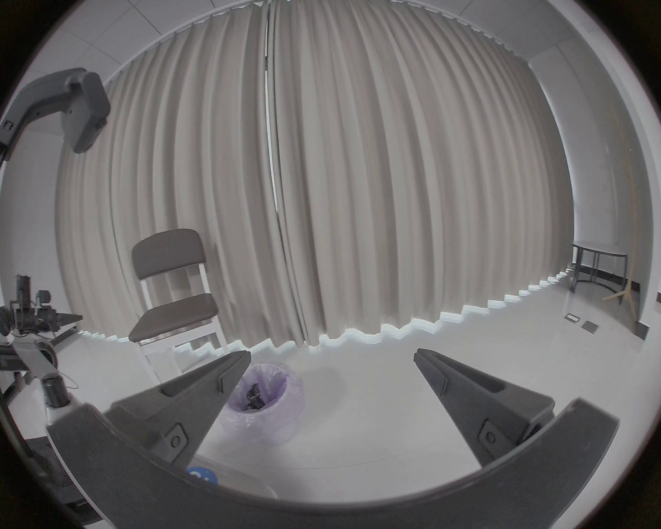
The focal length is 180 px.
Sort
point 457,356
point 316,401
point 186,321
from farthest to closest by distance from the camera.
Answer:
point 457,356 → point 316,401 → point 186,321

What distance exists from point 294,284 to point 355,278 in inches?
13.22

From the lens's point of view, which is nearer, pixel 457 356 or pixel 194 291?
pixel 457 356

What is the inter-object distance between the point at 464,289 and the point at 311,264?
99.8cm

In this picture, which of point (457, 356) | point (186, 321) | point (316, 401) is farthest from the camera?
point (457, 356)

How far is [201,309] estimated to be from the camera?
0.611m

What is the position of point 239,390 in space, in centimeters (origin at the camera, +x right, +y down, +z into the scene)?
(-31.6, 43.5, 49.9)

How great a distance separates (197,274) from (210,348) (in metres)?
0.541

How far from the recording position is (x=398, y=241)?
0.898 m

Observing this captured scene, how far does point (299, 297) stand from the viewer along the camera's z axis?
36.41 inches

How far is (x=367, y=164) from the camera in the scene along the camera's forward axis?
81.4 centimetres

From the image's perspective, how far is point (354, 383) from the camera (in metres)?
0.708

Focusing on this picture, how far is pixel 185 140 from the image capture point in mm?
753

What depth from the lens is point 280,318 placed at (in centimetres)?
101.5

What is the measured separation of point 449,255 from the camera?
0.966m

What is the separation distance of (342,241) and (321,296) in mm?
318

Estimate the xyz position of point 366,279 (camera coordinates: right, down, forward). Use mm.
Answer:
(197, 75, 940)

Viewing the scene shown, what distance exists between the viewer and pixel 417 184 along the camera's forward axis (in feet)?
2.878

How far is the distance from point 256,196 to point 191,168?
0.494 meters

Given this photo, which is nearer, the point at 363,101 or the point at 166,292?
the point at 363,101

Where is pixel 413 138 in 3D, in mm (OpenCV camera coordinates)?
(467, -707, 814)

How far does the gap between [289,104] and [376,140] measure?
52.2 cm

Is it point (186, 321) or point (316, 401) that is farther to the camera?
point (316, 401)
